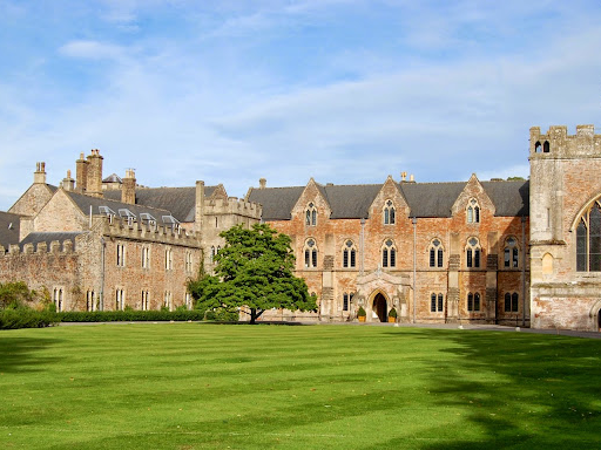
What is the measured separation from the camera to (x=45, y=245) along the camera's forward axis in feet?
195

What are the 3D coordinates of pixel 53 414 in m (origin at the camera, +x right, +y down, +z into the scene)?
(-4.36, 3.34, 15.54)

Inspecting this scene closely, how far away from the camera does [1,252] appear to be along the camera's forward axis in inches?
2307

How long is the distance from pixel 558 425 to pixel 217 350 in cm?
1492

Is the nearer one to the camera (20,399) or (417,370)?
(20,399)

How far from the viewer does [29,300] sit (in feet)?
191

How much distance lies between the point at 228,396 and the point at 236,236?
4224 centimetres

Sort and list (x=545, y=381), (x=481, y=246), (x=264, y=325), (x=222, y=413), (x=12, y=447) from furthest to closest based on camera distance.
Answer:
(x=481, y=246)
(x=264, y=325)
(x=545, y=381)
(x=222, y=413)
(x=12, y=447)

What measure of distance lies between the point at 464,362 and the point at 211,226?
4992 centimetres

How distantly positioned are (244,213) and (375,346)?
143 ft

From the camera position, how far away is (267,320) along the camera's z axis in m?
71.7

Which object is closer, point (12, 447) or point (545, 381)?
point (12, 447)

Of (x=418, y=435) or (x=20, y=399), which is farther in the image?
(x=20, y=399)

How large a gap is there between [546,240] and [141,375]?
42.1 m

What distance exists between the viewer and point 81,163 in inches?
2969

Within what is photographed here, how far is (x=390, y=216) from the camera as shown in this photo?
73.7 m

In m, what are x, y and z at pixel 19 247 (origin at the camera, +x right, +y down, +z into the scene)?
(-20.04, 1.63, 62.79)

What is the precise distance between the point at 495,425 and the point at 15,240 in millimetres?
57179

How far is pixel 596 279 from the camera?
186ft

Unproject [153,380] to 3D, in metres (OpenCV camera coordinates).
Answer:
(-3.39, 3.58, 20.23)

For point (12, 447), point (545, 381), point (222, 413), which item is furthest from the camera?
point (545, 381)

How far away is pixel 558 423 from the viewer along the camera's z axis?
15.7 meters

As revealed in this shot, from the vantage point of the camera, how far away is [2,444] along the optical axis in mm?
13067
